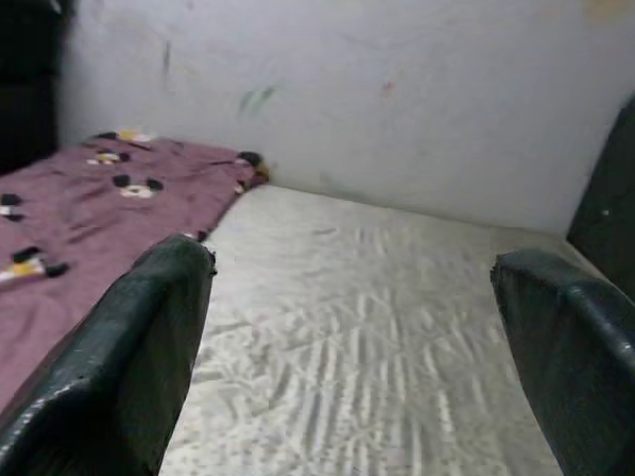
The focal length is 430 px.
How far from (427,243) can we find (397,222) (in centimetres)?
14.2

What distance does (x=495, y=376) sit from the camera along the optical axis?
2.453ft

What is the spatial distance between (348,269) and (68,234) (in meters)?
0.614

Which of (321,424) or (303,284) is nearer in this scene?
(321,424)

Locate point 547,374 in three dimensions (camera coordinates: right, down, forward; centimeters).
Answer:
(4.3, 2.6, 8.1)

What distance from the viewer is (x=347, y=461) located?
549 mm

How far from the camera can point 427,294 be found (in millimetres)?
961

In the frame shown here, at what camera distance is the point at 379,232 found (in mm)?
1240

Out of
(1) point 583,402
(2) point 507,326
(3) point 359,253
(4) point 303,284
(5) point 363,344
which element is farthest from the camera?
(3) point 359,253

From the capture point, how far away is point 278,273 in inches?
37.13

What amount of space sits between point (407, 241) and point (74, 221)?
0.833 metres

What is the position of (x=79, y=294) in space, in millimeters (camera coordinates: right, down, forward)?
(-405, 97, 737)

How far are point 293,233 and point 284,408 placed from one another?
586 mm

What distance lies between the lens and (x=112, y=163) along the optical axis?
1.269 metres

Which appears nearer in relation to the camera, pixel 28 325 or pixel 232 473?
pixel 232 473

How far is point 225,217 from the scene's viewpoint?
3.811 feet

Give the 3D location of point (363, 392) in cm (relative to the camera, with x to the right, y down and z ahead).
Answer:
(7.1, 23.7, 66.1)

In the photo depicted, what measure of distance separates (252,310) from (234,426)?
0.260 meters

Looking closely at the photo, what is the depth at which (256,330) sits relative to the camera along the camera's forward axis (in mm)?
756

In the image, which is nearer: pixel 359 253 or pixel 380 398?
pixel 380 398

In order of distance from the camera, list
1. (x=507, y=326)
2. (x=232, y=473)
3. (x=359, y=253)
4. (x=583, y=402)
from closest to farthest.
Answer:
(x=583, y=402), (x=507, y=326), (x=232, y=473), (x=359, y=253)

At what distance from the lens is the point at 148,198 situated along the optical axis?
113.5 cm
